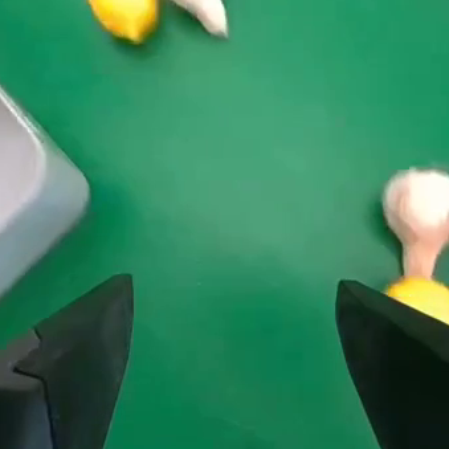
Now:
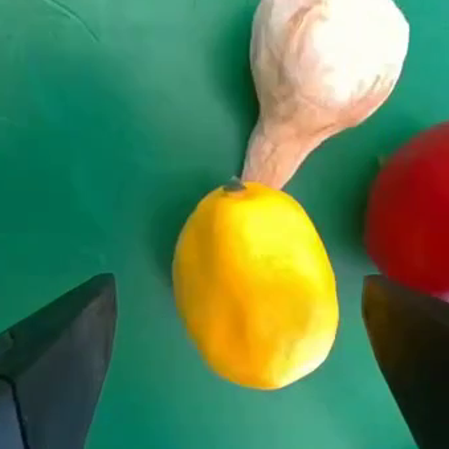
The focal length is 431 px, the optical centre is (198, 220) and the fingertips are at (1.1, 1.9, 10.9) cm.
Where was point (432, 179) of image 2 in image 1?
out of view
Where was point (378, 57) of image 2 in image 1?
[444, 202]
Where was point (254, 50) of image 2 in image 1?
[386, 215]
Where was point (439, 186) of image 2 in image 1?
out of view
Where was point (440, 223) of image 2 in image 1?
out of view
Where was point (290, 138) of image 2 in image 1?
[422, 250]
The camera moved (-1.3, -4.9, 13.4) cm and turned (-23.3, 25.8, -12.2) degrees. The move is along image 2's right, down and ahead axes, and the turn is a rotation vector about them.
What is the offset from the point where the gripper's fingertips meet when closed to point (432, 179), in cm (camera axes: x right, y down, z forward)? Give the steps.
Match in image 1: out of view, so can't triangulate
Estimated depth ≈ 13.1 cm
Right of the camera = (x - centre x) · depth / focal length = (432 - 198) · 13.1 / 431 = 7.1 cm
Down from the camera = (y - centre y) · depth / focal length = (179 - 220) · 13.1 / 431 = -1.2 cm
Offset = (right, down, depth) - fingertips = (7.1, -1.2, 13.1) - (1.1, 1.9, 10.9) = (6.0, -3.1, 2.2) cm
Between the fingers? no
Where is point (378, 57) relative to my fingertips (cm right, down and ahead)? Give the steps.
Match in image 1: (444, 202)
Lens distortion: small
Corrected for the turn = (444, 202) rotated by (23.3, -25.8, 12.2) degrees = (253, 59)
Shift in x = 253 - 378 = -125 px
Pixels from centre = 253 - 198 = 55 px
Depth = (focal length · move right - pixels from centre · move ahead) / shift = (431 · (-1.3) - 55 · 13.4) / (-125) = (-560.3 - 737) / (-125) = -1297.3 / (-125) = 10.4 cm
Right of the camera = (x - centre x) · depth / focal length = (378 - 198) · 10.4 / 431 = 4.3 cm
Down from the camera = (y - centre y) · depth / focal length = (57 - 220) · 10.4 / 431 = -3.9 cm
Offset = (right, down, depth) - fingertips = (4.3, -3.9, 10.4) - (1.1, 1.9, 10.9) = (3.2, -5.8, -0.5) cm
Between the fingers? no
